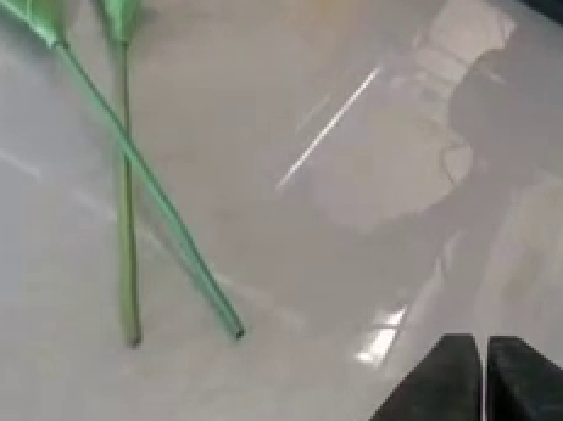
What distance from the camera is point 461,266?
39.0cm

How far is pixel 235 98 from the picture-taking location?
17.10 inches

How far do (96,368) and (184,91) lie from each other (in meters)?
0.181

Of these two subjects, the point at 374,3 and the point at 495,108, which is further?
the point at 374,3

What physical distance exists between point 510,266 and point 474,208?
1.75 inches

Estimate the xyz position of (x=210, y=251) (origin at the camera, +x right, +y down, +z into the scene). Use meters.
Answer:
(-0.028, 0.018, 0.344)

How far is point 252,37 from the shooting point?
1.595 feet

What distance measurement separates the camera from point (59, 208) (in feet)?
1.102

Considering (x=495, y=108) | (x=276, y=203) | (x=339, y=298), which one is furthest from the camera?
(x=495, y=108)

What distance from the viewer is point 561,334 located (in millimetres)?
375

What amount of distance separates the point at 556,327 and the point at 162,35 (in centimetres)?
26.5

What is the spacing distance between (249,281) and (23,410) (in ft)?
0.346

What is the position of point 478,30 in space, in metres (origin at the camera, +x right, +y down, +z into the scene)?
(0.157, -0.143, 0.615)

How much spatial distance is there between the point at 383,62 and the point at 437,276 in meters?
0.192

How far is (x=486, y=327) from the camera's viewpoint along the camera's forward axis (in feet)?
1.190

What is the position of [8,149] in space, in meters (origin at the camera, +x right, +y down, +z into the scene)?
(-0.111, -0.025, 0.352)

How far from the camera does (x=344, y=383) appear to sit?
0.312 meters

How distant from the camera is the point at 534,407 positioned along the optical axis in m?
0.077

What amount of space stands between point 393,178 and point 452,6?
10.34 inches

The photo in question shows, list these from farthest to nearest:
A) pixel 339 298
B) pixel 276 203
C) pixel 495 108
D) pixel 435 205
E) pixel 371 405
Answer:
pixel 495 108
pixel 435 205
pixel 276 203
pixel 339 298
pixel 371 405

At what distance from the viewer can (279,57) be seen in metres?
0.481

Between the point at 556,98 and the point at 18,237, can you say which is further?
the point at 556,98

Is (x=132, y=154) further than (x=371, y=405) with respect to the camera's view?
Yes
